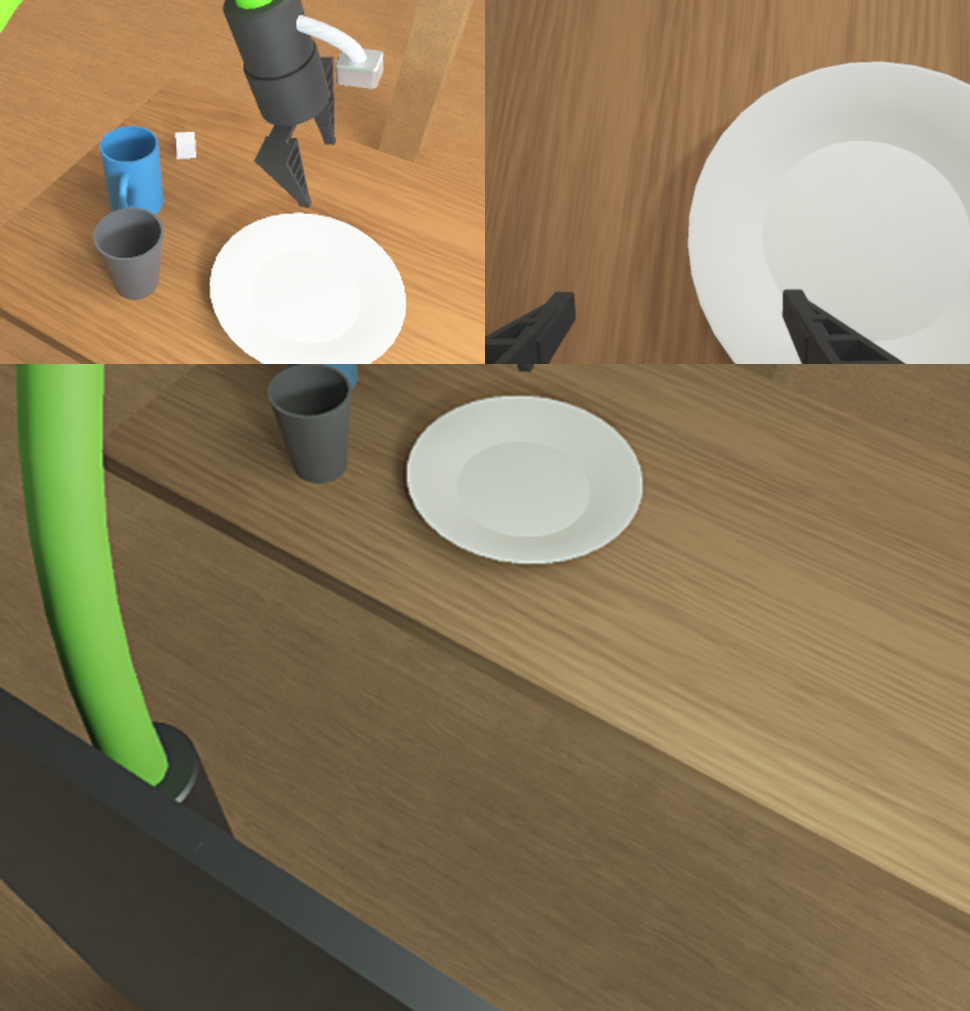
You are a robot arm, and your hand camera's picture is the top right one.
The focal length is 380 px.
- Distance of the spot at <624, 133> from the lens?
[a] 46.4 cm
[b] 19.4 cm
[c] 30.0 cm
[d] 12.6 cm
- c
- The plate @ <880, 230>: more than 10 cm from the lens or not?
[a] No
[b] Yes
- b
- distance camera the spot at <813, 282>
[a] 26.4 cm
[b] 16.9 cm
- a
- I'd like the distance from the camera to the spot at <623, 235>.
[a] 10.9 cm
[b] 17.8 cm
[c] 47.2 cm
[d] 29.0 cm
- d
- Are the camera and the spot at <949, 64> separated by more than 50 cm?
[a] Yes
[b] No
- b
